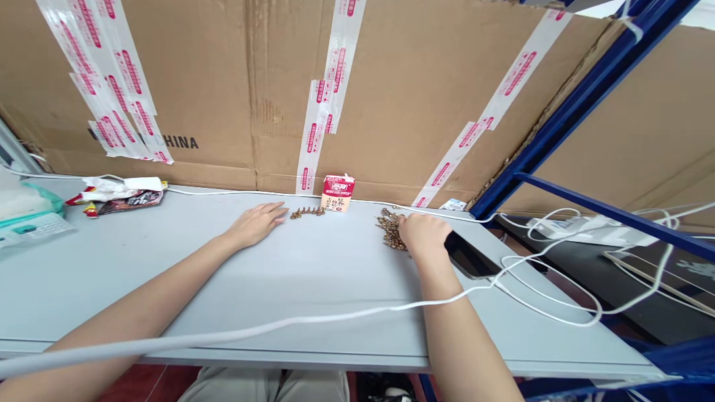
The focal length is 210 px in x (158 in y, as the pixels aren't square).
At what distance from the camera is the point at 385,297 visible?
29.8cm

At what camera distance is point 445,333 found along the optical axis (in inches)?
10.06

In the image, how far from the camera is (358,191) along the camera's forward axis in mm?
536

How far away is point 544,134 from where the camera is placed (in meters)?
0.480

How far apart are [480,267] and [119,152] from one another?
3.180 ft

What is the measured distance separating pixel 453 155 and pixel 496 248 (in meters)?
0.277

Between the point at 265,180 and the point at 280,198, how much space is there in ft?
0.249

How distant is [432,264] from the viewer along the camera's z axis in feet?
0.995

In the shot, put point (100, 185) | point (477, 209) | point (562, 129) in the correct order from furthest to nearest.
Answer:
point (477, 209)
point (562, 129)
point (100, 185)

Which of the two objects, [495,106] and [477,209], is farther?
[477,209]

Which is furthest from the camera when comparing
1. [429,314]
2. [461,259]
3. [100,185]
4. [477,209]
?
[461,259]

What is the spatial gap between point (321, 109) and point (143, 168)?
46.6 cm

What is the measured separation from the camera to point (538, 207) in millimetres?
701

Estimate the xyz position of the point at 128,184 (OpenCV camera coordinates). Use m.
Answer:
(-0.482, -0.045, 0.358)

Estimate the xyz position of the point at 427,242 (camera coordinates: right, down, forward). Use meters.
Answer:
(0.099, 0.080, 0.332)

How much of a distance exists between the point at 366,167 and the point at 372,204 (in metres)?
0.133

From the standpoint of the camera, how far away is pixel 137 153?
0.387m

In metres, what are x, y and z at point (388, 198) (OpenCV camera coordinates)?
(0.077, -0.009, 0.571)

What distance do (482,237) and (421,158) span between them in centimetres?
27.2

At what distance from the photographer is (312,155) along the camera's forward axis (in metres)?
0.450

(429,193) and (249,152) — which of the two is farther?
(429,193)

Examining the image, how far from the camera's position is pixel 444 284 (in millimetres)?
287

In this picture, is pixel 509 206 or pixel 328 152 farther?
pixel 509 206
